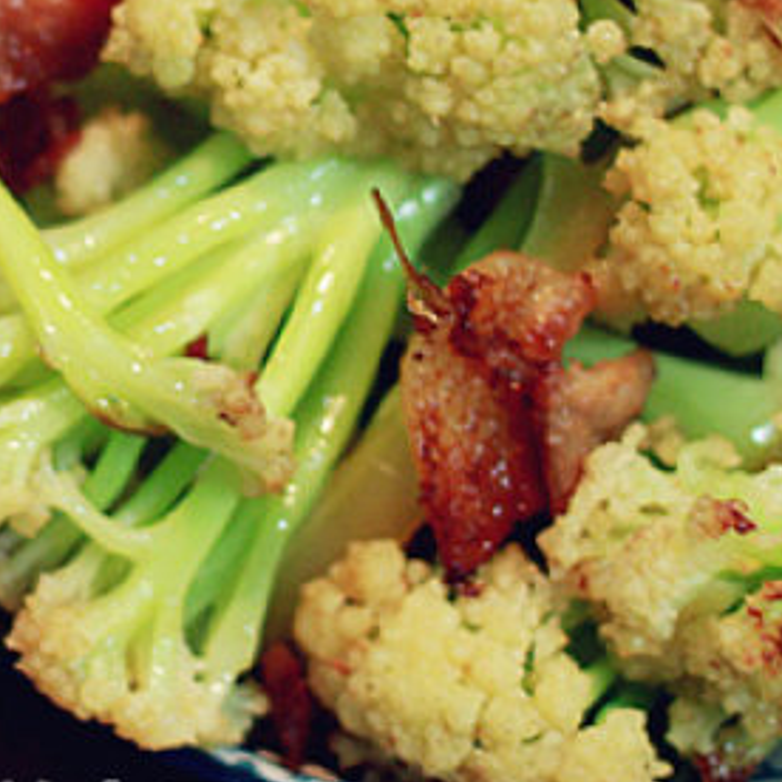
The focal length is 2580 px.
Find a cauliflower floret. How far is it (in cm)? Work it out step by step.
Location: (372, 32)
Edges: (117, 15), (616, 49)
Apparent size = sqrt((616 - 117)^2 + (49 - 15)^2) = 500 px
Physical size ≈ 4.4 cm
Depth = focal length * physical size / apparent size = 2580 * 4.4 / 500 = 22.7 cm
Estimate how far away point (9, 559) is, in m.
0.24
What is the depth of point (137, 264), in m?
0.23
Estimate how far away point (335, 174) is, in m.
0.24
